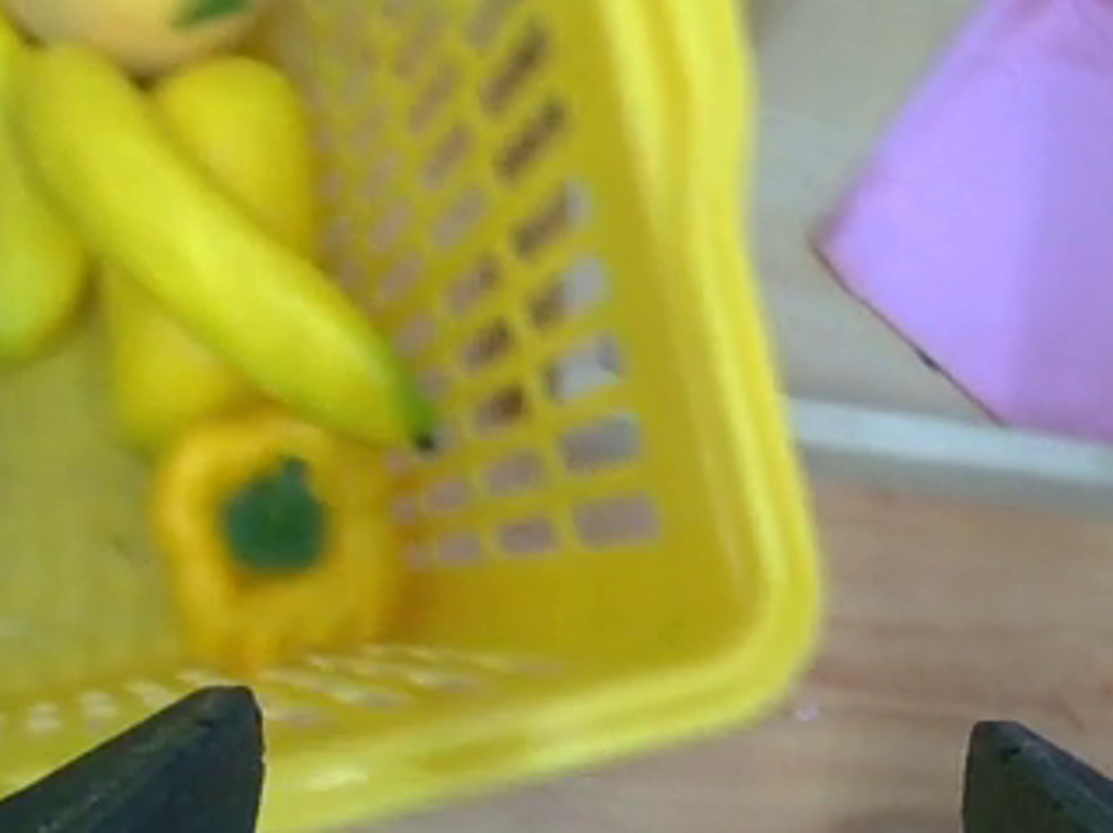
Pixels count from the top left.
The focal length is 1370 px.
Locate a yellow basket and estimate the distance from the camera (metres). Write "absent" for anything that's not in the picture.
x=680, y=309, 0.24 metres
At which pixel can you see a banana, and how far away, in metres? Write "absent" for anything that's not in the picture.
x=187, y=236, 0.34 metres
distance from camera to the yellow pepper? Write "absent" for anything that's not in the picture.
0.36 metres
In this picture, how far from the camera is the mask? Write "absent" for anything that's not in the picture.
absent
